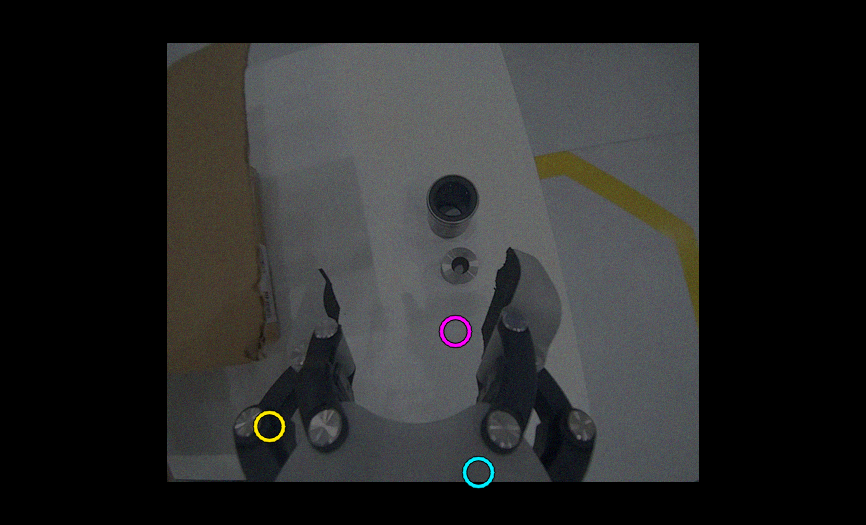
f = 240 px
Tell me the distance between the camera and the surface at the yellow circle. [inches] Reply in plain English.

The camera is separated from the surface at the yellow circle by 2.5 inches.

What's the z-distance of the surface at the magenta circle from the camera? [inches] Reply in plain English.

The image puts the surface at the magenta circle at a depth of 11.3 inches.

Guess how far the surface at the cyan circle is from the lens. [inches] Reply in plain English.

The surface at the cyan circle sits 2.0 inches from the camera.

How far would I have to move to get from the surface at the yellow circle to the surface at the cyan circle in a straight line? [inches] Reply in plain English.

A string stretched from the surface at the yellow circle to the surface at the cyan circle would measure 2.4 inches.

